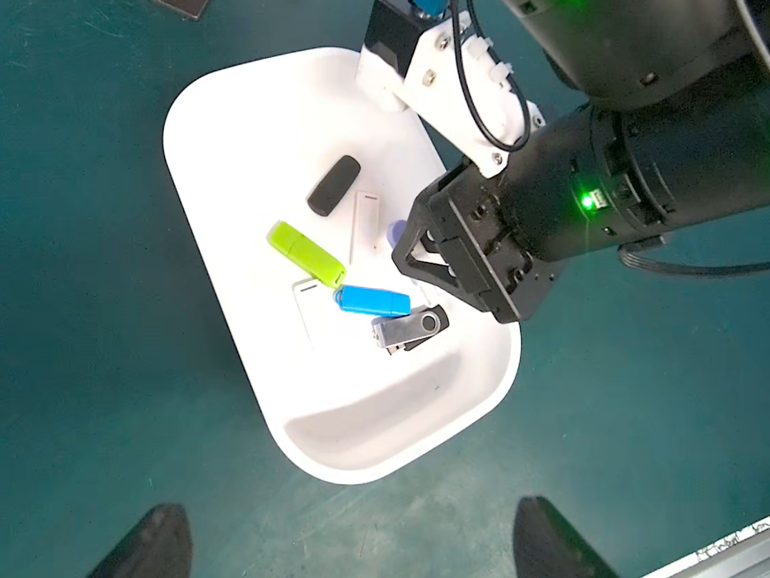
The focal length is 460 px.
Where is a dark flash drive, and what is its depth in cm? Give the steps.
Pixel: (332, 187)
Edge pixels: (314, 211), (355, 159)
Size in pixels = sqrt((355 - 314)^2 + (211 - 159)^2) = 66 px
Actual size ≈ 4.9 cm
Distance from the camera = focal length * actual size / size in pixels = 460 * 4.9 / 66 = 34.2 cm
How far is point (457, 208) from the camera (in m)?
0.201
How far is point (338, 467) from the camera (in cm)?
23.7
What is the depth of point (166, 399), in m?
0.278
